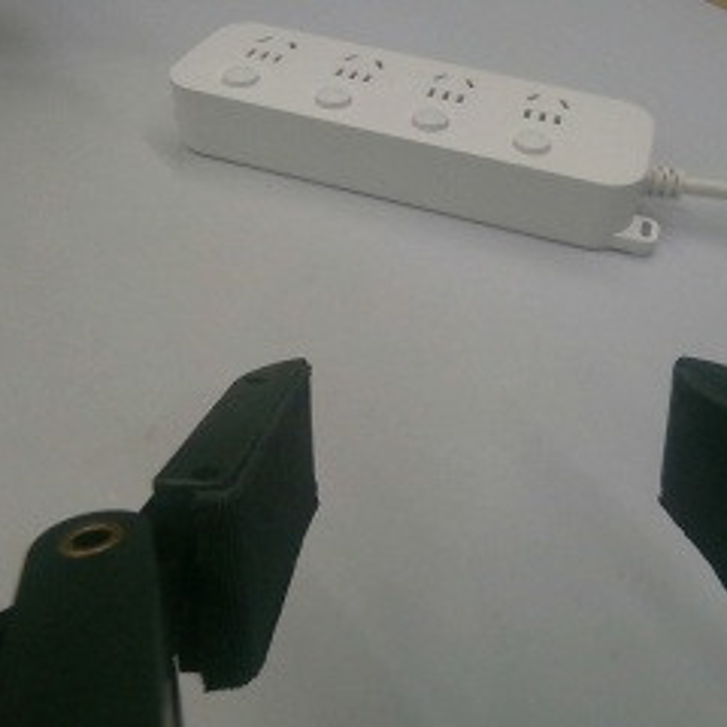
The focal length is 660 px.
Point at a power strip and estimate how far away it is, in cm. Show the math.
Pixel: (498, 149)
Edges: (169, 77), (639, 182)
Size in pixels = sqrt((639 - 169)**2 + (182 - 77)**2) = 482 px
Physical size ~ 19.5 cm
Distance from the camera = focal length * physical size / size in pixels = 660 * 19.5 / 482 = 26.7 cm
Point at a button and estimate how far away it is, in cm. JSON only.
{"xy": [428, 119], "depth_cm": 26.0}
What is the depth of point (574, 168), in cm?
24.8
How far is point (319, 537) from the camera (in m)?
0.180
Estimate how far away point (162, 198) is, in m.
0.271
